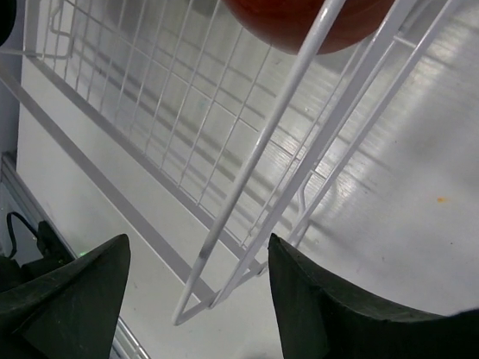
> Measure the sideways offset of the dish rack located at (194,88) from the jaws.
The lateral offset of the dish rack located at (194,88) from the gripper fingertips is 1.1 centimeters left.
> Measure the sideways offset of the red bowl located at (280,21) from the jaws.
The lateral offset of the red bowl located at (280,21) from the gripper fingertips is 3.9 centimeters right.
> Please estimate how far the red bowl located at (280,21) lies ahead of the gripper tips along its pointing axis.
Looking down the gripper's axis, the fingertips are behind the red bowl located at (280,21) by 9.2 centimeters.
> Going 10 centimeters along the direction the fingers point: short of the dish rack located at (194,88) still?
yes
